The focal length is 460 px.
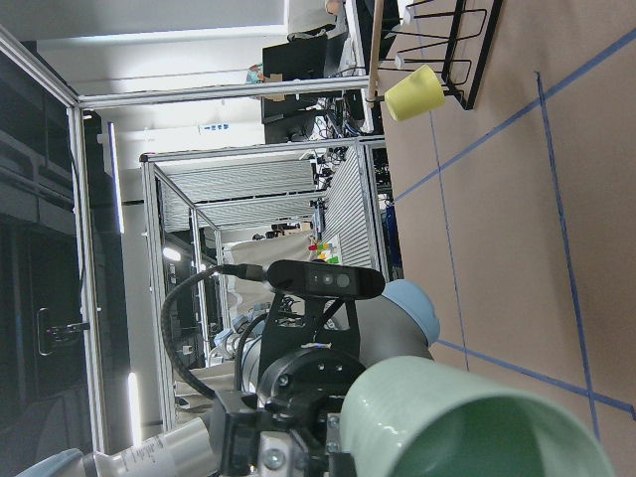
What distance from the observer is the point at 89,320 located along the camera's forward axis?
132.9 cm

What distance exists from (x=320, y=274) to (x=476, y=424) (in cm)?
16.0

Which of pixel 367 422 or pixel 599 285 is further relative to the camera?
pixel 599 285

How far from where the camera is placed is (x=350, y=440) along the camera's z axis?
170mm

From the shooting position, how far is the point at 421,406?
0.447 ft

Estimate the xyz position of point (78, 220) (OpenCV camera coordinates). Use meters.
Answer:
(-0.725, -0.051, 1.380)

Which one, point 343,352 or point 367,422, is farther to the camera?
point 343,352

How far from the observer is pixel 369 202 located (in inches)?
82.12

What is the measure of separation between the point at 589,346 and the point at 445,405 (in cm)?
56.4

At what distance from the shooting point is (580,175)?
0.571 metres

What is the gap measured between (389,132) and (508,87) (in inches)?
27.20

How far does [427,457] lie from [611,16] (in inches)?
20.63

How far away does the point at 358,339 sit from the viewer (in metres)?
0.342

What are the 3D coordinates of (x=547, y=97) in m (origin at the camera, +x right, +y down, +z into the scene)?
(0.308, -0.188, 0.620)

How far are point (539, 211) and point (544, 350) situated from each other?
215 millimetres

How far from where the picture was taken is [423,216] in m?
1.174

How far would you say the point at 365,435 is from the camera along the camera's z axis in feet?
0.501

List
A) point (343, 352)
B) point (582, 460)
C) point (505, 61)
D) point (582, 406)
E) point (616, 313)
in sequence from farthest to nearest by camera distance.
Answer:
point (505, 61) → point (582, 406) → point (616, 313) → point (343, 352) → point (582, 460)

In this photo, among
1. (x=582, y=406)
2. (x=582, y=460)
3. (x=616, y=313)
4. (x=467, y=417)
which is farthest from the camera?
(x=582, y=406)

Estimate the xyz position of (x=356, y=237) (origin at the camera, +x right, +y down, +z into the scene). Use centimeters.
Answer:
(18.6, 0.0, 230.2)

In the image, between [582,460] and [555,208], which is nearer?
[582,460]

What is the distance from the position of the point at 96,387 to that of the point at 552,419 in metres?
1.431

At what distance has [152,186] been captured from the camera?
6.653 ft
